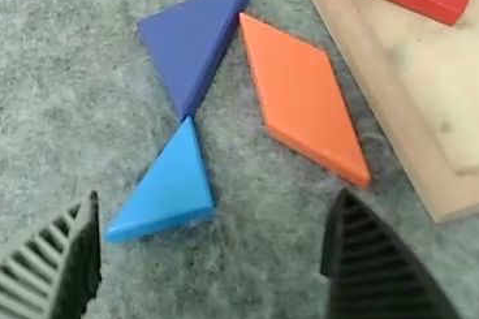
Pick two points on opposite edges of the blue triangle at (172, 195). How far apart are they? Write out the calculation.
Physical span ≈ 2.3 cm
Endpoints: (144, 176), (204, 218)
Span in pixels = sqrt((204 - 144)^2 + (218 - 176)^2) = 73 px
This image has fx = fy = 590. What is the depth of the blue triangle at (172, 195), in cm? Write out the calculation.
Distance = focal length * physical span / span in pixels = 590 * 2.3 / 73 = 18.6 cm
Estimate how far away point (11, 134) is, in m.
0.21
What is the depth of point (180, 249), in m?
0.18
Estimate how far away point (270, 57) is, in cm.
20.2
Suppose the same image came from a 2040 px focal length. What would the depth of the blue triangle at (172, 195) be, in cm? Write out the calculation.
Distance = focal length * physical span / span in pixels = 2040 * 2.3 / 73 = 64.3 cm
